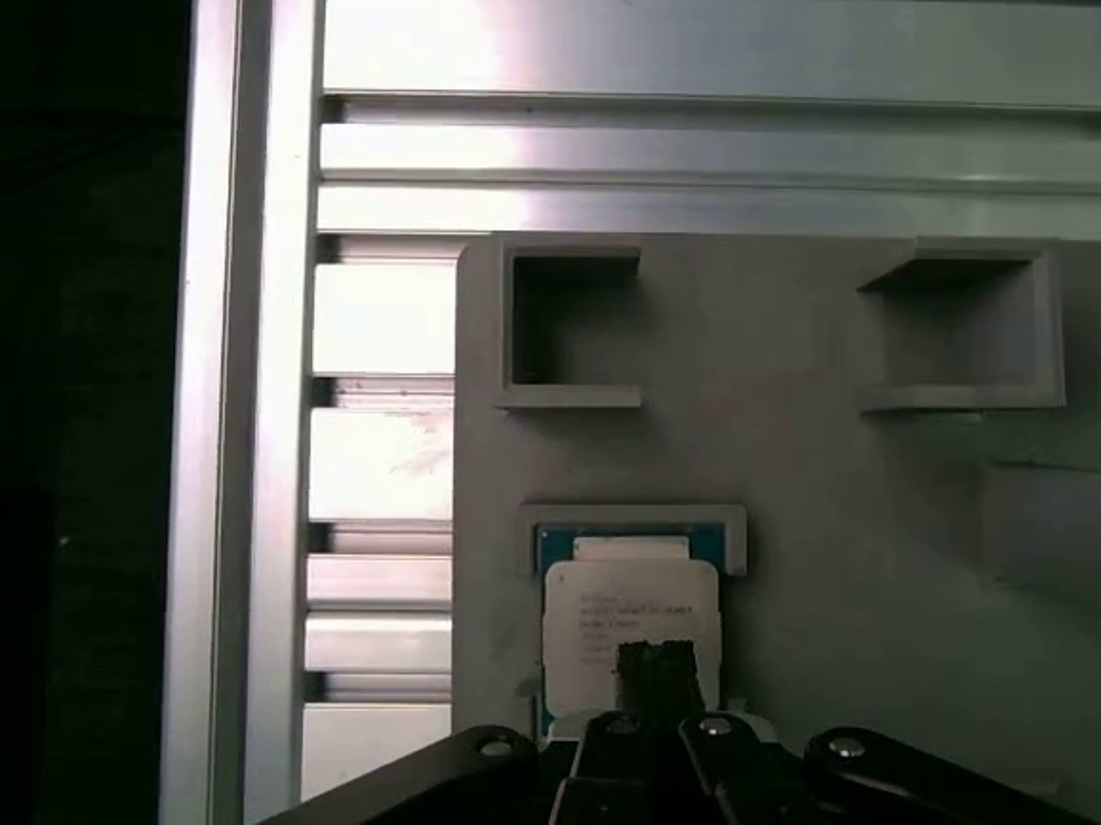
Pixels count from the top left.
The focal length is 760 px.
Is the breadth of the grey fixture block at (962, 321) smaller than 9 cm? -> Yes.
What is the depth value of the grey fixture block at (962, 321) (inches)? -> 7.7 in.
